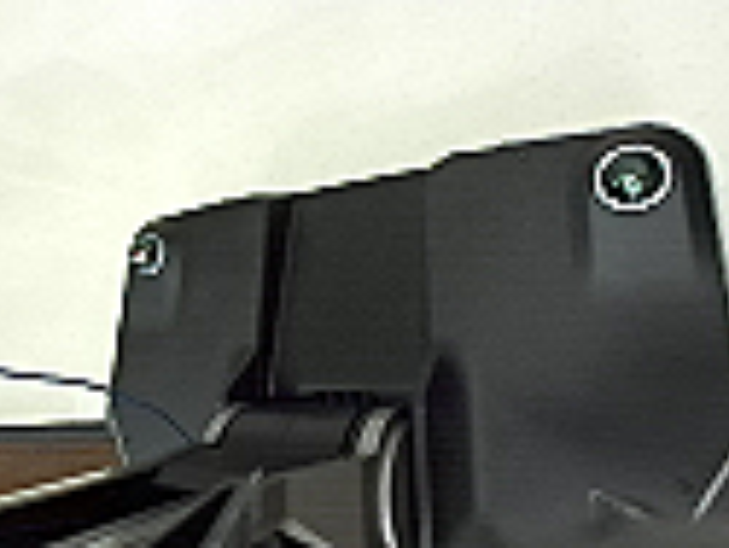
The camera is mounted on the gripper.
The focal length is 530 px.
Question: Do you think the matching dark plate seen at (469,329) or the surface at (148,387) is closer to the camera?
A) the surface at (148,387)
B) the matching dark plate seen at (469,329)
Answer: B

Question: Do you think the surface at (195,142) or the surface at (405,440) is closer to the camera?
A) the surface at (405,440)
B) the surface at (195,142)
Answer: A

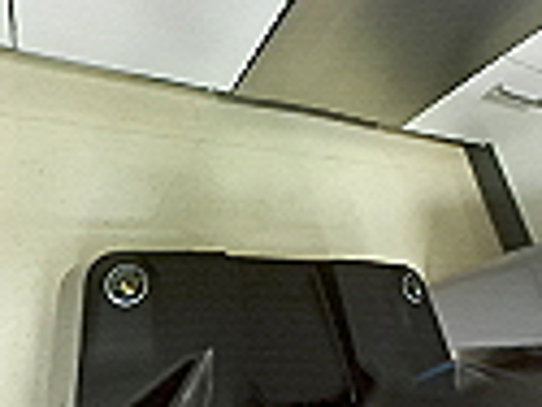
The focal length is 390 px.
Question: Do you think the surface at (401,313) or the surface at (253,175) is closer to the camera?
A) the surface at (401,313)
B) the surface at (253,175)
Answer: A

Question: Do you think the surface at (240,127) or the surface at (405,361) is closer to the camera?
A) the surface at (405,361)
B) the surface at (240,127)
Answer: A

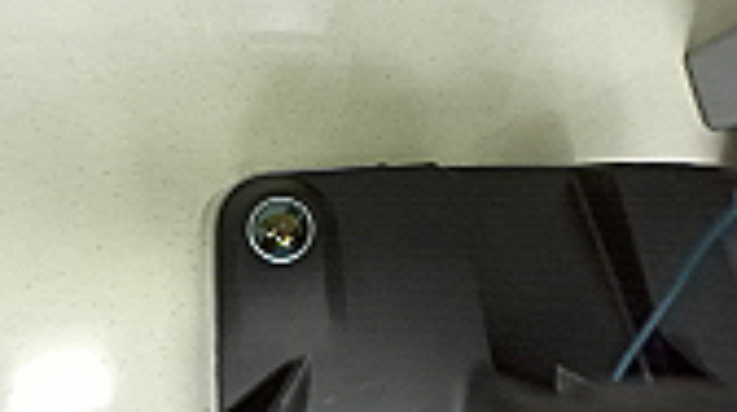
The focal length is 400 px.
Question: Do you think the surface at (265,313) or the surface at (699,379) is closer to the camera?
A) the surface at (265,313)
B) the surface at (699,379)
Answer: A

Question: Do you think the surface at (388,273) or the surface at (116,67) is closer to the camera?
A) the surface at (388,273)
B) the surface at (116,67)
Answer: A

